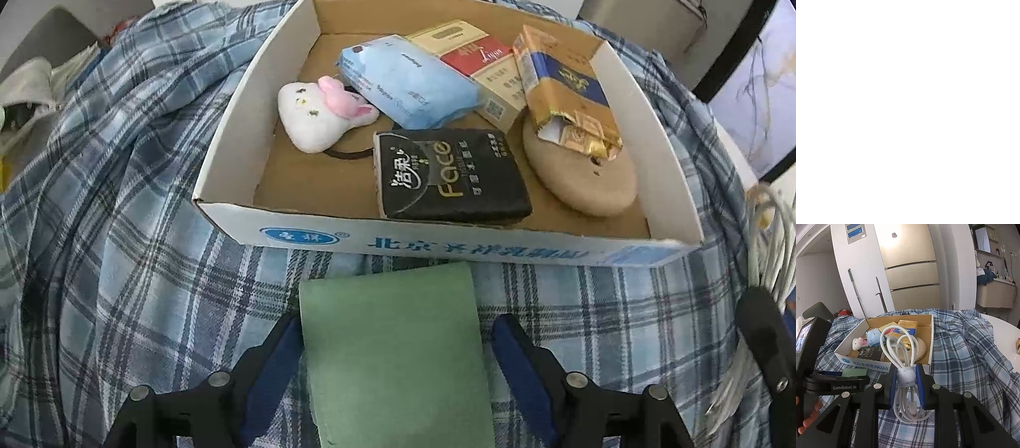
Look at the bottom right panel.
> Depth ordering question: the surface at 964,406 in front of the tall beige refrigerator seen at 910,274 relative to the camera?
yes
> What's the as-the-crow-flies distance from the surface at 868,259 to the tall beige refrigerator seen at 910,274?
0.870 m
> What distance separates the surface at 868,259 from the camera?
1.202 m
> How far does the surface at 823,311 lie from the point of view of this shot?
0.818 m
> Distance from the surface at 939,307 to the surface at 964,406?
1.164 m
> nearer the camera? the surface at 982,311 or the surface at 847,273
the surface at 847,273
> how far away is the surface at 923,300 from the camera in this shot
1.088 m
